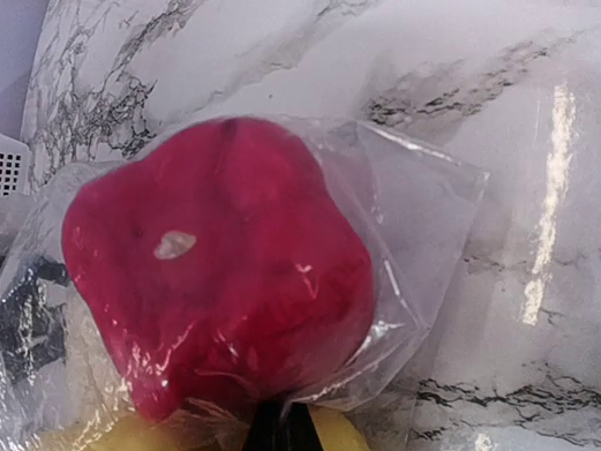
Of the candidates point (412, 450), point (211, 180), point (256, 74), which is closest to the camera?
point (211, 180)

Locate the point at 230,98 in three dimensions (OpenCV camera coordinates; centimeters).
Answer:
(-3.4, -6.2, 18.7)

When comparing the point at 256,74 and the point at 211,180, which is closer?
the point at 211,180

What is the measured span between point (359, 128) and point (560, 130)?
0.07 m

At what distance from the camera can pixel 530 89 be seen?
0.10m

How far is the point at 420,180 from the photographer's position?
0.12 meters

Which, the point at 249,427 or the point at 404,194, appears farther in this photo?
the point at 404,194

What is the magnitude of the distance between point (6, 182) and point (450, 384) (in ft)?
1.82

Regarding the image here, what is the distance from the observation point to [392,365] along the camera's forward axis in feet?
0.41

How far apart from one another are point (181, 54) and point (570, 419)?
0.833 ft

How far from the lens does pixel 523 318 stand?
0.334 feet

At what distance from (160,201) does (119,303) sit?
28 millimetres

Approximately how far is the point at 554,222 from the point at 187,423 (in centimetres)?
10.8

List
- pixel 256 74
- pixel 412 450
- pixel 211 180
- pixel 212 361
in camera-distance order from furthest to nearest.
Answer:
pixel 256 74 > pixel 412 450 > pixel 211 180 > pixel 212 361

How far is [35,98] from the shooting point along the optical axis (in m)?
0.49

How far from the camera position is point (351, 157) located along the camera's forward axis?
13.7 centimetres

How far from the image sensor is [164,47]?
0.23 m

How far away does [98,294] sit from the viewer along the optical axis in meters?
0.08

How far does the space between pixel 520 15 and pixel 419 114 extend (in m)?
0.05

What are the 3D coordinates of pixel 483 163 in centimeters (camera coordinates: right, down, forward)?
(5.6, -1.8, 11.1)

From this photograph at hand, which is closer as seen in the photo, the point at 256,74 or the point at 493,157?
the point at 493,157

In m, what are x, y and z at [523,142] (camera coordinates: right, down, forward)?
(0.066, -0.024, 0.103)

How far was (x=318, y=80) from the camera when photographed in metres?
0.15
